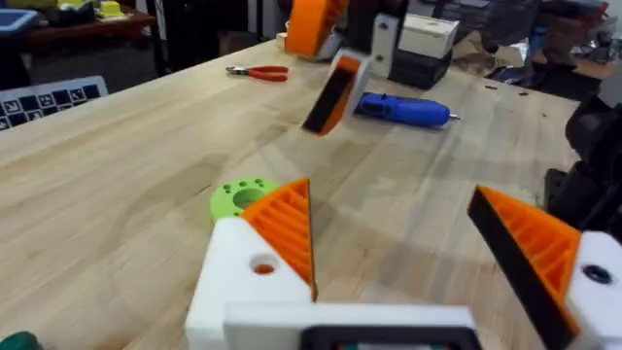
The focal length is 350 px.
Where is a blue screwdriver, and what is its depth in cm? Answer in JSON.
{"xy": [403, 109], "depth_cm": 61.2}
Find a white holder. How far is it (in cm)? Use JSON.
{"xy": [244, 283], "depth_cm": 12.3}
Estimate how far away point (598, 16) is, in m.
1.47
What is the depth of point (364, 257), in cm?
37.5
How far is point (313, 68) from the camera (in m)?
0.83
